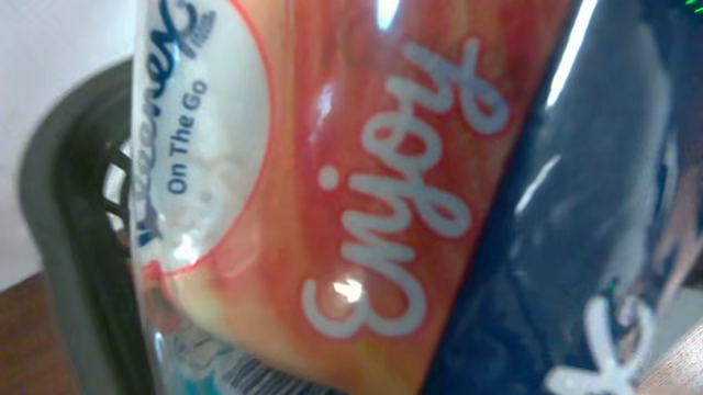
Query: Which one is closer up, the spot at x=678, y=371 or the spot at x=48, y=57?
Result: The spot at x=48, y=57.
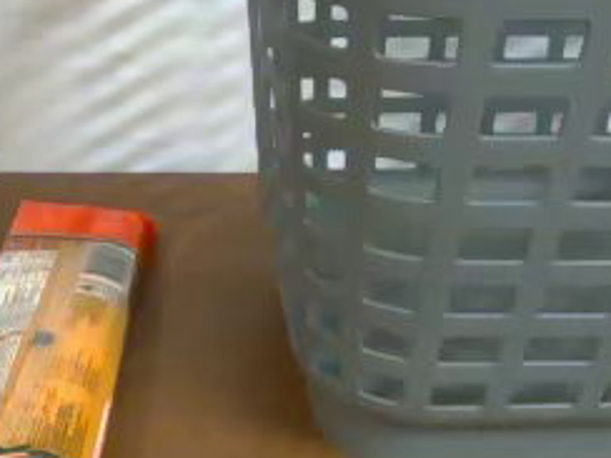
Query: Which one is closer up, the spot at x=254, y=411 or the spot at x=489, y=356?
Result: The spot at x=489, y=356.
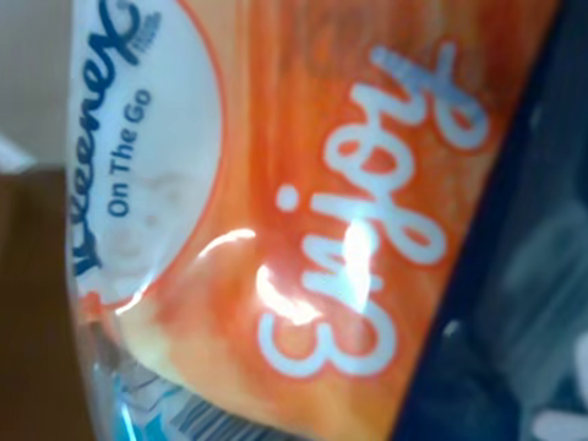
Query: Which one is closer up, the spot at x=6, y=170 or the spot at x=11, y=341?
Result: The spot at x=11, y=341.
